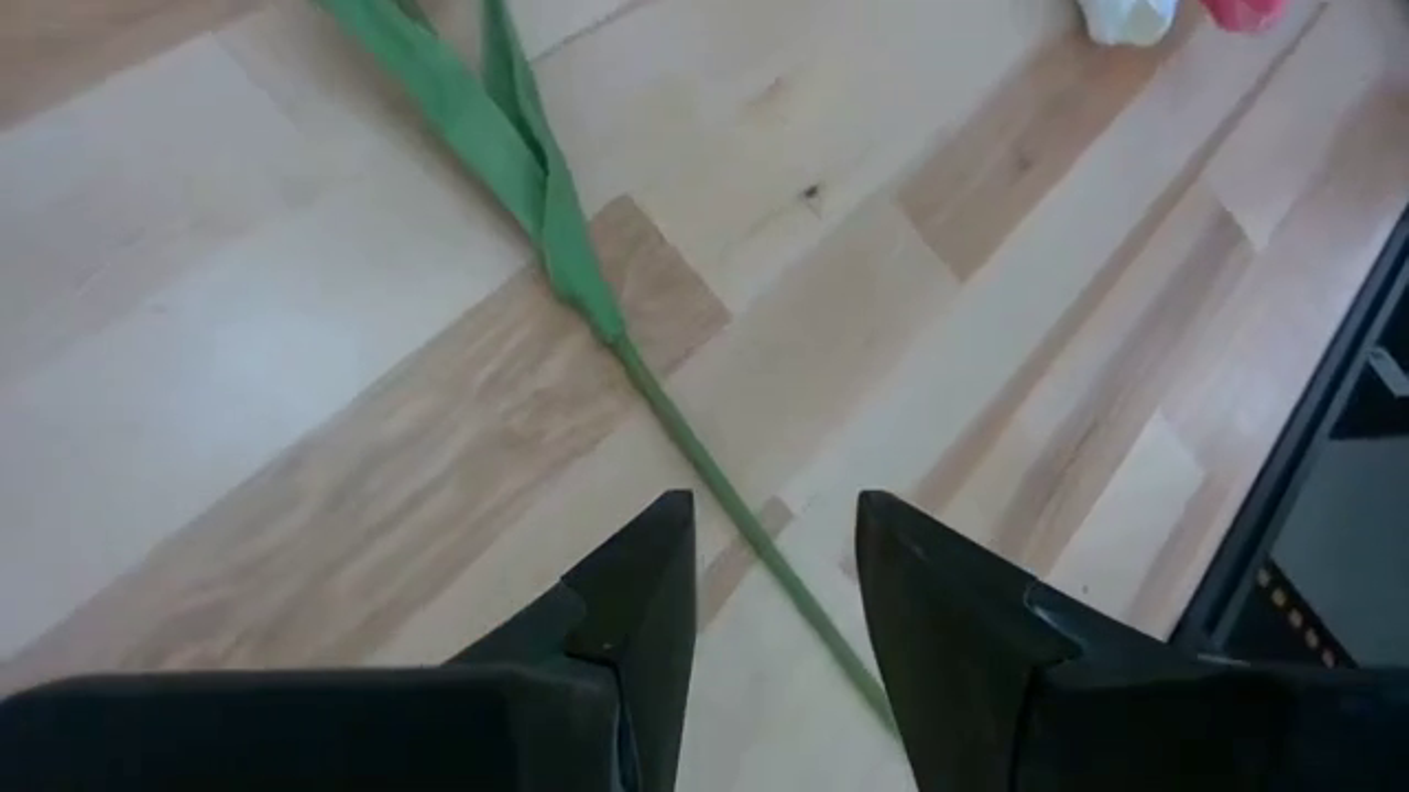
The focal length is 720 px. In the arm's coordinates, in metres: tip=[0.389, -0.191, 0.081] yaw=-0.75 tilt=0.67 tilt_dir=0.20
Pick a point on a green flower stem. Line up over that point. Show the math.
Green flower stem: pixel (705, 460)
Where the gripper would land: (620, 530)
Error right in the picture ~ 0.023 m
Error up in the picture ~ 0.018 m
Picture right, in the arm's axes = (cos(yaw), sin(yaw)) = (cos(-0.75), sin(-0.75)) = (0.732, -0.682)
Picture up, in the arm's axes = (-sin(yaw), cos(yaw)) = (0.682, 0.732)
Move = error right * picture right + error up * picture up = 0.023 * (0.732, -0.682) + 0.018 * (0.682, 0.732) = (0.029, -0.003) m
Target = tip + move = (0.389, -0.191) + (0.029, -0.003) = (0.418, -0.194) m
Distance to move = sqrt(0.029**2 + (-0.003)**2) = 0.029 m
Lined up already (within 0.02 m)? 0.029 >= 0.02, so no
